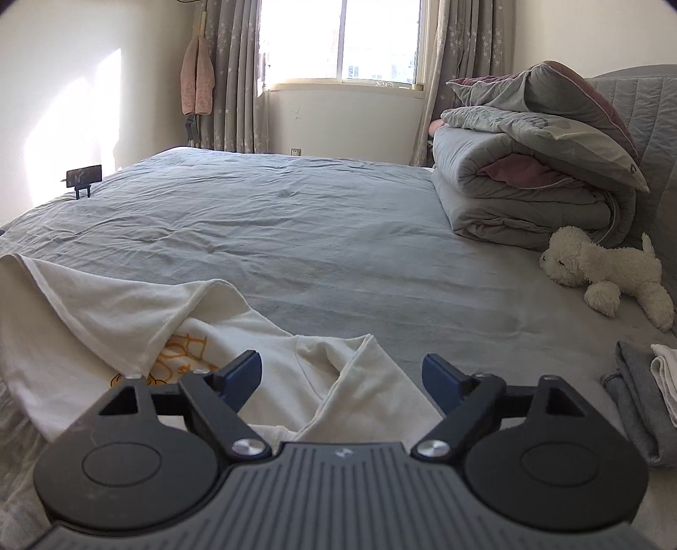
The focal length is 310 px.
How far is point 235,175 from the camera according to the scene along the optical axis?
108.0cm

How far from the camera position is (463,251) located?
1.957 ft

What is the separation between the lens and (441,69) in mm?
1831

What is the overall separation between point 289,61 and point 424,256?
2.477m

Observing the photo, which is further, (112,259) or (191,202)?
(191,202)

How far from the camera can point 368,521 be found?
0.038m

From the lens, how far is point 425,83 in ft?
6.627

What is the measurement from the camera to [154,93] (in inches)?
72.98

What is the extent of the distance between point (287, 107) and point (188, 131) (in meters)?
0.887

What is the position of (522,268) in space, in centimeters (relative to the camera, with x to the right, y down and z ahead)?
(35.3, -2.4, 54.0)

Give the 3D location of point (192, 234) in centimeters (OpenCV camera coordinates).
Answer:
(-30.3, -9.4, 58.7)

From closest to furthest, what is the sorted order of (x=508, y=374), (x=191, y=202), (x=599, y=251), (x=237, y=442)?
(x=237, y=442), (x=508, y=374), (x=599, y=251), (x=191, y=202)

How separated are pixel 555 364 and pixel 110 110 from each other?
2.589 meters

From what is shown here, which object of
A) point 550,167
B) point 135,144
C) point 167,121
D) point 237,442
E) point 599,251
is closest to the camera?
point 237,442

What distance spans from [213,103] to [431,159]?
1.848 m

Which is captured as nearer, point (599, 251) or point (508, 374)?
point (508, 374)

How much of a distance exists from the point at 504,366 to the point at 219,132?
275.2 cm

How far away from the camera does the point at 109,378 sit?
23.4 centimetres

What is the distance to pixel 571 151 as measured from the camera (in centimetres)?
45.7

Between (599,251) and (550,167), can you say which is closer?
(599,251)

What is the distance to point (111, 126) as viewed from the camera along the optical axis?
5.175 ft

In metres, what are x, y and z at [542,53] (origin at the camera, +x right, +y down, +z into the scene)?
(1.248, -1.412, 1.258)

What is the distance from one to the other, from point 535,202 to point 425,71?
2.046 metres
